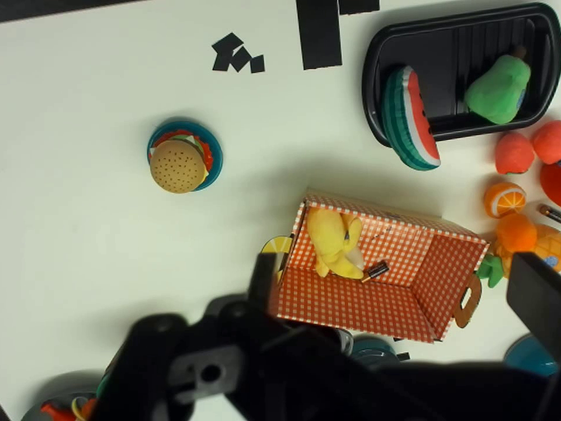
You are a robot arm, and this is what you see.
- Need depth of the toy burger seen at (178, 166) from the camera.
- 532 millimeters.
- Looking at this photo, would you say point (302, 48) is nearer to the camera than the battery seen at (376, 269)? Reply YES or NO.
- YES.
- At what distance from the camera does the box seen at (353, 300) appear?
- 651 millimeters.
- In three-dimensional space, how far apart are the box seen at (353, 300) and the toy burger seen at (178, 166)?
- 327 millimeters.
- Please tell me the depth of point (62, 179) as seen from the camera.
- 603 millimeters.
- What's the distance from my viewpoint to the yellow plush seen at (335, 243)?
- 591 millimeters.
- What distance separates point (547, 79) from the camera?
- 528 millimeters.
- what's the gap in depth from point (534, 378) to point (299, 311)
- 523 millimeters.
